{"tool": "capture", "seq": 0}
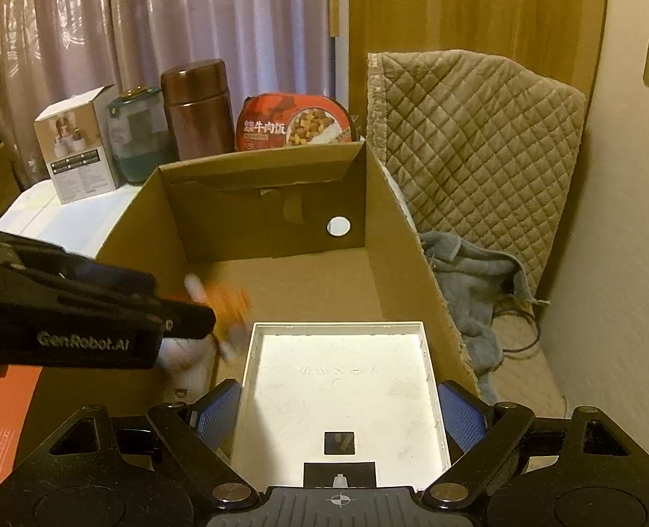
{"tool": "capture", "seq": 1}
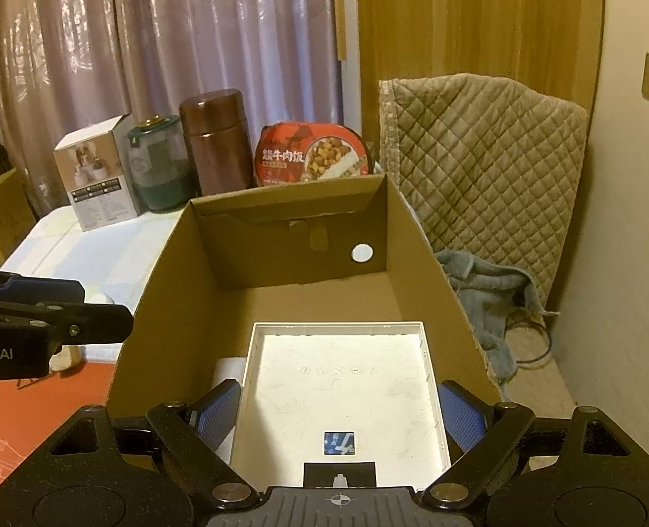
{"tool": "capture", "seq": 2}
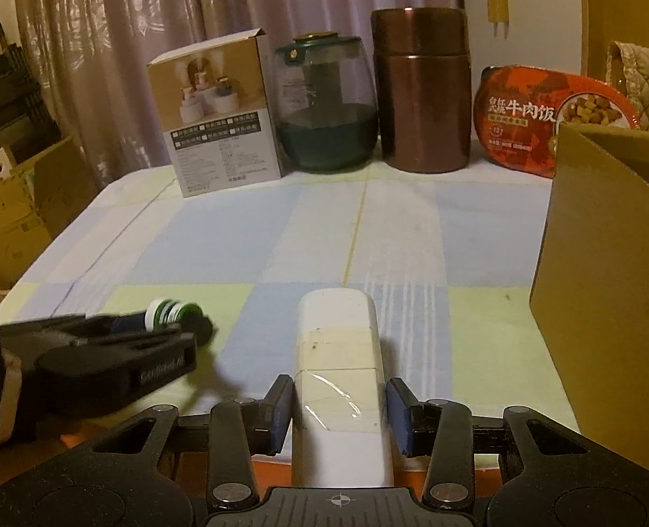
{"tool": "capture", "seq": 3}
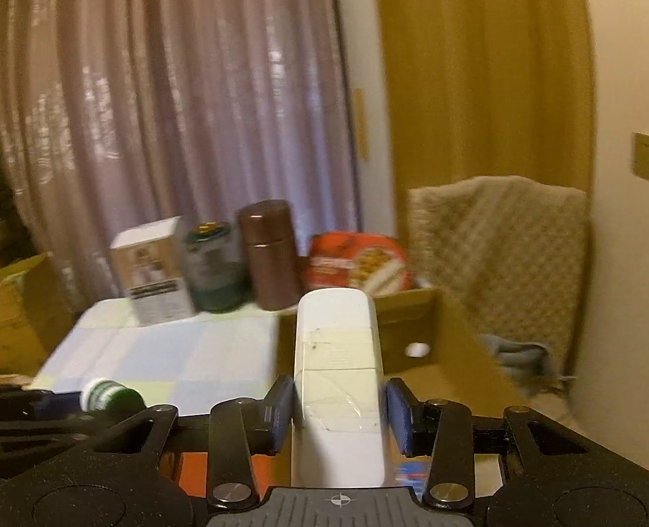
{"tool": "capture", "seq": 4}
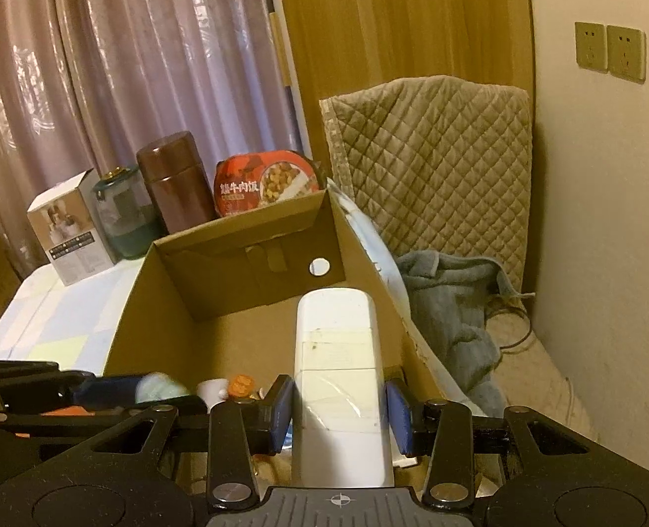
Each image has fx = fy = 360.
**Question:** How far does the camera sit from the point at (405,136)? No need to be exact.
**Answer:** approximately 642mm

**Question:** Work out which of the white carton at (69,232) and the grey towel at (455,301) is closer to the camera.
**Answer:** the white carton

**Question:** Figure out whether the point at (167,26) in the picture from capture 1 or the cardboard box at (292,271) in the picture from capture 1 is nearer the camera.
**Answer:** the cardboard box at (292,271) in the picture from capture 1

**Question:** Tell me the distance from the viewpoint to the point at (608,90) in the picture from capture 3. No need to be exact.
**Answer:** approximately 577mm

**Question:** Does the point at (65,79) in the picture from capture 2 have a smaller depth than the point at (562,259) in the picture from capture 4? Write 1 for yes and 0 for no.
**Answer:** 0

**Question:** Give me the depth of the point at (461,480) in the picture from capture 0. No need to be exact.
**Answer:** approximately 56mm

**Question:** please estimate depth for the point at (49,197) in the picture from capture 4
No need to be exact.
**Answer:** approximately 565mm

